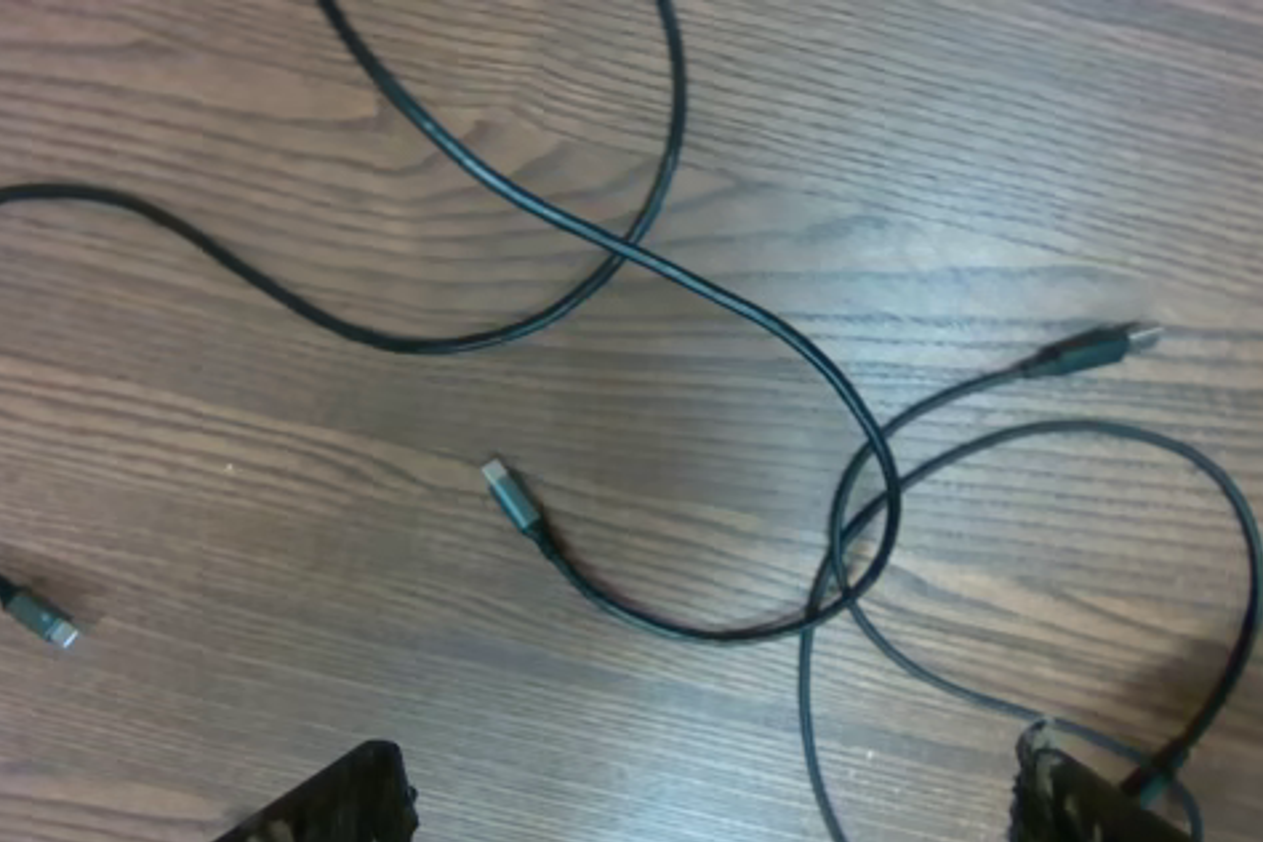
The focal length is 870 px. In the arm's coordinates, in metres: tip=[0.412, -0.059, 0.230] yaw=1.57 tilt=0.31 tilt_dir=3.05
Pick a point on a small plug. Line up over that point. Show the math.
Small plug: pixel (30, 608)
Going straight down, the gripper lands at: (695, 477)
Offset right in the picture ≈ -0.257 m
Offset up in the picture ≈ -0.054 m
Picture right, in the arm's axes = (cos(yaw), sin(yaw)) = (cos(1.57), sin(1.57)) = (0.001, 1.000)
Picture up, in the arm's axes = (-sin(yaw), cos(yaw)) = (-1.000, 0.001)
Move = offset right * picture right + offset up * picture up = -0.257 * (0.001, 1.000) + (-0.054) * (-1.000, 0.001) = (0.054, -0.257) m
New position = tip + move = (0.412, -0.059) + (0.054, -0.257) = (0.466, -0.316) m
Distance to move = sqrt(0.054^2 + (-0.257)^2) = 0.263 m
Lined up before moving (within 0.02 m)? 0.263 >= 0.02, so no
